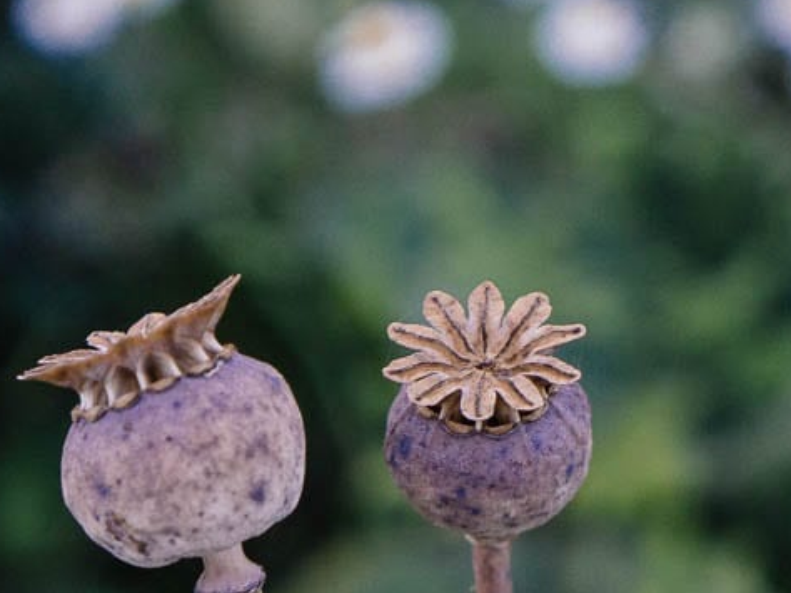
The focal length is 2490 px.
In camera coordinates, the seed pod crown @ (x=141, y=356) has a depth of 32 cm.
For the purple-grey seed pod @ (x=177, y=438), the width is 3 cm.
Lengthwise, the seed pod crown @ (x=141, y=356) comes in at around 3 cm.
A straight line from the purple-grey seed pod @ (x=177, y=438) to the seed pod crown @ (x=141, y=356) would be 1 cm long.
